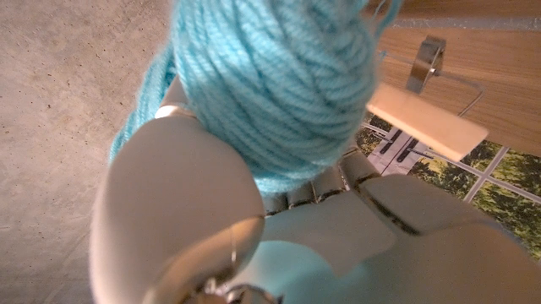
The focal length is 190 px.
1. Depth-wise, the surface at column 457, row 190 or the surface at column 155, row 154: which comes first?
The surface at column 155, row 154
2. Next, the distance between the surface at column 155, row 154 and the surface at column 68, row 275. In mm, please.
About 1332 millimeters
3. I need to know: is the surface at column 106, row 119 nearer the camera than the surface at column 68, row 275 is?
Yep
